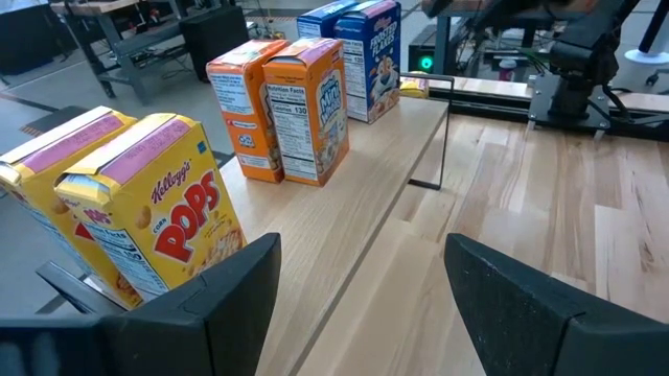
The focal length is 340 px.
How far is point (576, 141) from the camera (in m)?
0.588
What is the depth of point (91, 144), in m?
0.197
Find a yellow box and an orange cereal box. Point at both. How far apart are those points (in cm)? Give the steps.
Yellow box: at (142, 191), depth ≈ 17.4 cm
Orange cereal box: at (305, 68), depth ≈ 25.8 cm
Offset in the image plane ≈ 12.1 cm
Depth offset = 25.8 − 17.4 = 8.4 cm
Straight-line distance = √(offset in the image plane² + depth offset²) = √(12.1² + 8.4²) = 14.7 cm
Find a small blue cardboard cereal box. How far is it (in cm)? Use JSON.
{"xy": [368, 25], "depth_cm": 33.9}
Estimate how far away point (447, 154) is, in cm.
60.3
